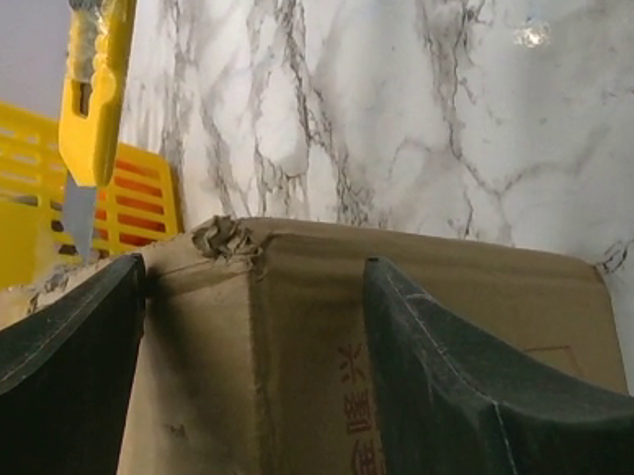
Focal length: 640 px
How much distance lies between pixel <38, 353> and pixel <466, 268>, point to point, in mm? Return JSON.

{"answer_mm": 137}

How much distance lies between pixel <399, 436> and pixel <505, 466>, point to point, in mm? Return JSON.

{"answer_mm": 55}

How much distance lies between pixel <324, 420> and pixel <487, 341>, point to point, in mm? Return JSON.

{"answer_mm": 54}

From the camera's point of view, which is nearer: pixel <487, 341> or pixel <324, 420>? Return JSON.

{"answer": "pixel <487, 341>"}

